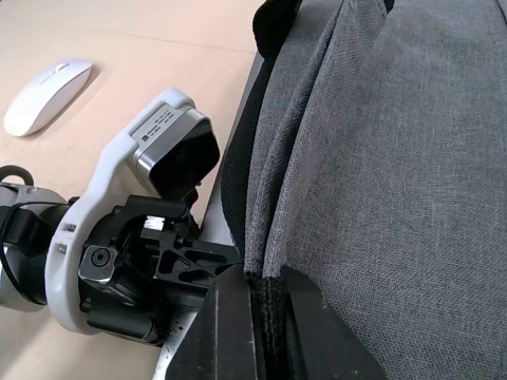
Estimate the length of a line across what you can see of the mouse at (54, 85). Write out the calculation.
Real size ≈ 10.7 cm
Opposite edges: (8, 132), (81, 59)
Apparent size = √((81 − 8)² + (132 − 59)²) = 103 px
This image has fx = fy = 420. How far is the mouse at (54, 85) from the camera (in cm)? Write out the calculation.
Distance from the camera = focal length × real size ÷ apparent size = 420 × 10.7 ÷ 103 = 43.6 cm
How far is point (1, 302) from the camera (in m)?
0.19
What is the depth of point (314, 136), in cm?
9.7
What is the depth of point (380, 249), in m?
0.11
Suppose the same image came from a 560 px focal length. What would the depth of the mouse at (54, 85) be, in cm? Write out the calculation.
Distance from the camera = focal length × real size ÷ apparent size = 560 × 10.7 ÷ 103 = 58.2 cm
